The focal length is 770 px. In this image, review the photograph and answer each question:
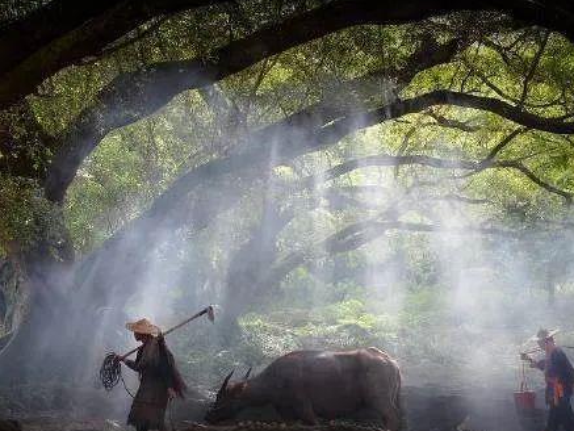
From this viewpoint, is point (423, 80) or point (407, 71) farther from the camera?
point (423, 80)

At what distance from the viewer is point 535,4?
8.21 meters

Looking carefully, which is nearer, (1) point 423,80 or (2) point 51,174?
(2) point 51,174

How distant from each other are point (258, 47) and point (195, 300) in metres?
24.7

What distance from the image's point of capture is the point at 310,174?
2515cm

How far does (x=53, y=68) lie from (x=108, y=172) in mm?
14710

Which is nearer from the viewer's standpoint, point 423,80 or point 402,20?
point 402,20

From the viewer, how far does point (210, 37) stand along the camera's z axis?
35.2 ft

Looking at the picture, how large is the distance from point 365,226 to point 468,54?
1111cm

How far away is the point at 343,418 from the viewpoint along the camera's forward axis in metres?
12.5

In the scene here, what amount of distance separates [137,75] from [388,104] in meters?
5.47

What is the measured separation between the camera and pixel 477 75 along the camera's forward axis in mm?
16178

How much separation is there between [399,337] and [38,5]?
27.8 meters

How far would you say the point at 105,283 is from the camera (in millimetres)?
16479

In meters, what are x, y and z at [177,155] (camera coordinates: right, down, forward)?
(-3.07, -1.68, 22.13)

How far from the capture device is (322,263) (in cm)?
4974

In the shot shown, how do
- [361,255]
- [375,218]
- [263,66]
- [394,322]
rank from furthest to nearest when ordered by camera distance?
1. [361,255]
2. [394,322]
3. [375,218]
4. [263,66]

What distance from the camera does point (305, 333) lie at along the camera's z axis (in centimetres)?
3360

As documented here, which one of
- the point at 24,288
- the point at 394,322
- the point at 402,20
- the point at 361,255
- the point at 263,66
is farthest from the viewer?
the point at 361,255

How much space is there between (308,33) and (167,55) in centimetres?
313

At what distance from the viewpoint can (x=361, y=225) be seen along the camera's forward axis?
26.9 m

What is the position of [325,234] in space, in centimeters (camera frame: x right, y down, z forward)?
(187, 94, 3792)

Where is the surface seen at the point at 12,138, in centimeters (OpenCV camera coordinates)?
(-476, -133, 1377)
